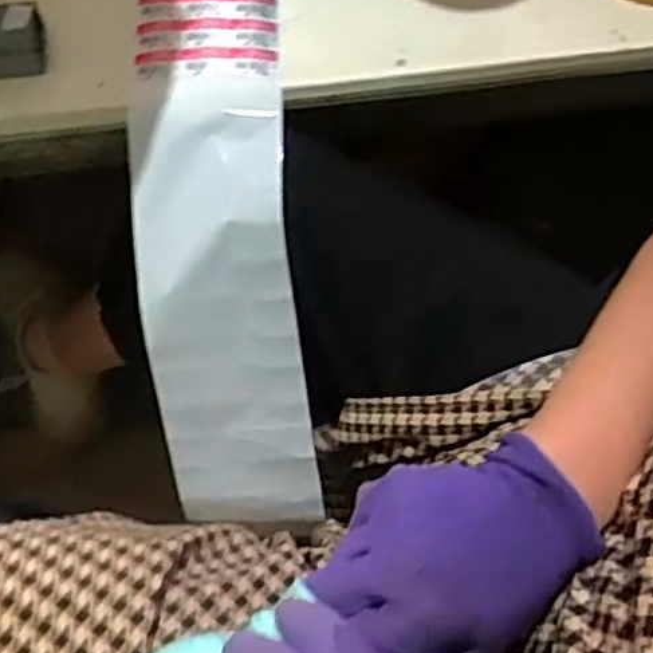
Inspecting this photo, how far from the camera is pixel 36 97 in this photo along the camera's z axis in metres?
0.605

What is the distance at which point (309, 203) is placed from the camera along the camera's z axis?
59.8 centimetres

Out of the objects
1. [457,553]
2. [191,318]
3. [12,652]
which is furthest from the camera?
[191,318]

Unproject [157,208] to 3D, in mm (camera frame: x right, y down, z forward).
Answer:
(-117, -81, 585)

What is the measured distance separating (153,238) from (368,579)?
0.313 meters

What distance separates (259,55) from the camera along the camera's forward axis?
62.2 cm

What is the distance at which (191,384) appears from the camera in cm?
62.2

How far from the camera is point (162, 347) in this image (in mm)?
612

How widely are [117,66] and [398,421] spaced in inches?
12.91

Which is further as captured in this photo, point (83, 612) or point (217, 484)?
point (217, 484)

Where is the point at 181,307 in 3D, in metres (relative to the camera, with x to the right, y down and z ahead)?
(-0.103, -0.013, 0.602)

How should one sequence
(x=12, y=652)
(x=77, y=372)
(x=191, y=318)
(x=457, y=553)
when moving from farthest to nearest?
(x=77, y=372)
(x=191, y=318)
(x=12, y=652)
(x=457, y=553)

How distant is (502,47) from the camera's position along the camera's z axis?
0.622m

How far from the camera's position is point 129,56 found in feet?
2.048

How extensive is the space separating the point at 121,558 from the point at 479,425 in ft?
0.765

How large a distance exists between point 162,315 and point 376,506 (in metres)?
0.269

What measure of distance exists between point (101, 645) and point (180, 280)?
0.259 meters

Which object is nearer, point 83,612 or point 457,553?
point 457,553

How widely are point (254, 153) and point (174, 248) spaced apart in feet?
0.280

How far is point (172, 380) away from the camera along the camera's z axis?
620mm

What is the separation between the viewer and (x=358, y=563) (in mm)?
369

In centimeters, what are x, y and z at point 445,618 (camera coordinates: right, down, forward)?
(4.9, 12.2, 35.9)
